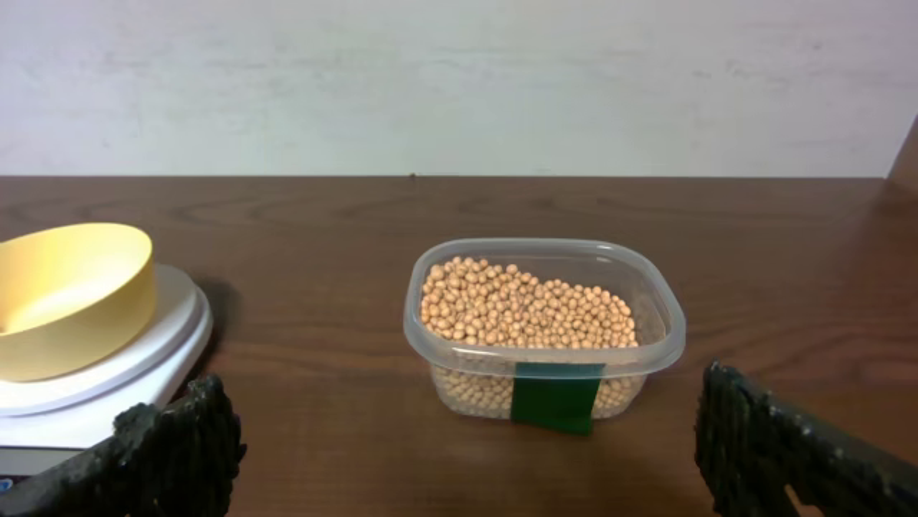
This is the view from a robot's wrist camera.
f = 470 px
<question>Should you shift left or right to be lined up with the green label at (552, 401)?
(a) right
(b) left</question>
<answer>(a)</answer>
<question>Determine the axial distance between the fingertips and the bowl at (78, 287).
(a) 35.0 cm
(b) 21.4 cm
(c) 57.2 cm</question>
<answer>(b)</answer>
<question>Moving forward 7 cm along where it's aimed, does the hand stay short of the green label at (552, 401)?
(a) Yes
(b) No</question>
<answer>(a)</answer>
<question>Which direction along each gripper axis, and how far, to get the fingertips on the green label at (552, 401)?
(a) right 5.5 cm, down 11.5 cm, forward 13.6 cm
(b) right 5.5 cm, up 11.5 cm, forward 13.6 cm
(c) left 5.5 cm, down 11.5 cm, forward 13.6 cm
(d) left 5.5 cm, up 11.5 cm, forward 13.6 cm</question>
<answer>(a)</answer>
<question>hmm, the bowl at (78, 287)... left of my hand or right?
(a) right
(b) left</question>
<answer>(b)</answer>
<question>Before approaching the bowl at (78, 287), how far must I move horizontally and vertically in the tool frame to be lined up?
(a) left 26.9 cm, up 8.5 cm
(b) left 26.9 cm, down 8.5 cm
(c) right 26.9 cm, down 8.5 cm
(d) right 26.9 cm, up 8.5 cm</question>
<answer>(b)</answer>
